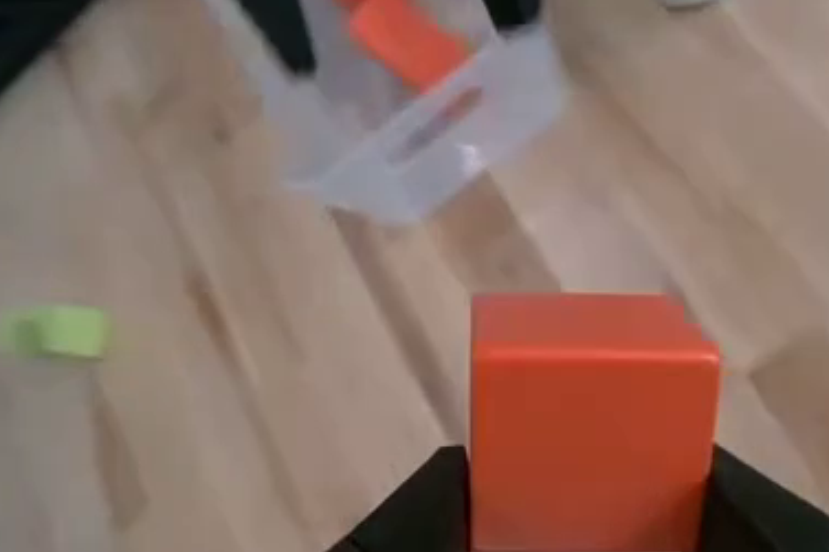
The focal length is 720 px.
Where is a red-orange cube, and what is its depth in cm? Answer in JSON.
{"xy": [594, 363], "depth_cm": 8.4}
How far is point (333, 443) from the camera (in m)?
0.376
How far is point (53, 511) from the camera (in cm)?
44.2
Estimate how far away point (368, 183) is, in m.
0.322
